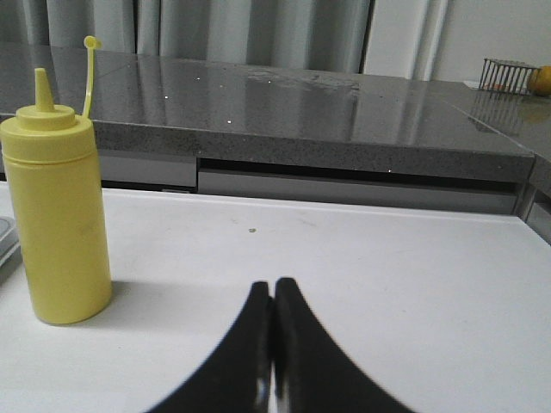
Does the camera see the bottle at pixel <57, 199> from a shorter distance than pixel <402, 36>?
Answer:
Yes
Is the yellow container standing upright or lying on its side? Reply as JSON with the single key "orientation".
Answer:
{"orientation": "upright"}
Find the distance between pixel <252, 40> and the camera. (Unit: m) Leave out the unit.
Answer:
1.117
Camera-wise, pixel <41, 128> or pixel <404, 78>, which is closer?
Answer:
pixel <41, 128>
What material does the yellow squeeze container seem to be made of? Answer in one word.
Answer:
Plastic
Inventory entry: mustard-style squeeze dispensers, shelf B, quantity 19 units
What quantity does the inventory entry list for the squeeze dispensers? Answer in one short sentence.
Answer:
The entry lists 19 units.
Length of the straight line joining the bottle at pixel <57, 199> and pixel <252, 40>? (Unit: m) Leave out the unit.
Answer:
0.921
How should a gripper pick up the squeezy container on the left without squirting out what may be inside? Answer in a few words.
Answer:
Grip the body gently, keeping it upright
